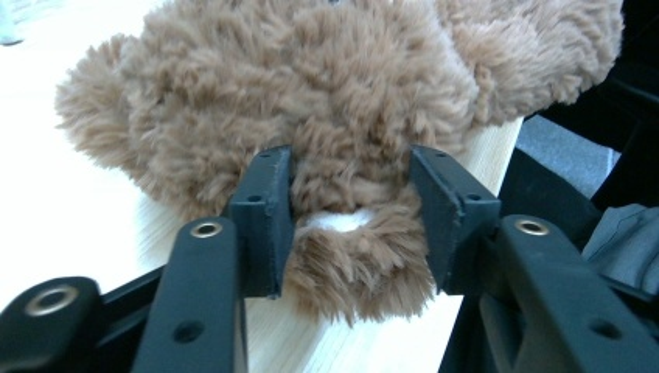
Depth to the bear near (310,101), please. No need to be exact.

110 millimeters

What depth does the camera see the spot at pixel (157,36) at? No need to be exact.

109 millimeters

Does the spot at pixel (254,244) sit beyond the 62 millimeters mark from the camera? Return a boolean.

True

